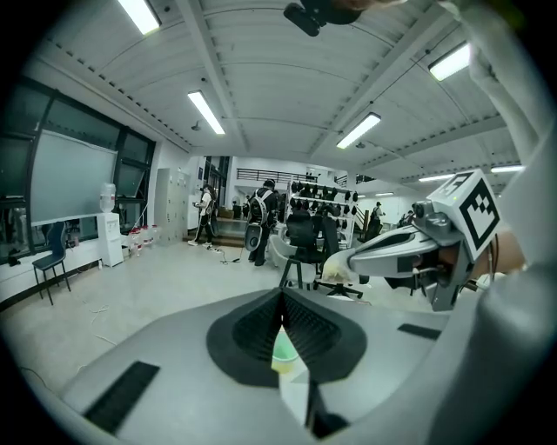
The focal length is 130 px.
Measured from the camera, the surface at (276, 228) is 89 inches away.
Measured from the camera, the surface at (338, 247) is 61 inches away.
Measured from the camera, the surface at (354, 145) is 106 inches away.
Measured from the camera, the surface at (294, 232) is 87 inches away.
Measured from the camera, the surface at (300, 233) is 87 inches away.
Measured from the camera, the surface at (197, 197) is 150 inches away.
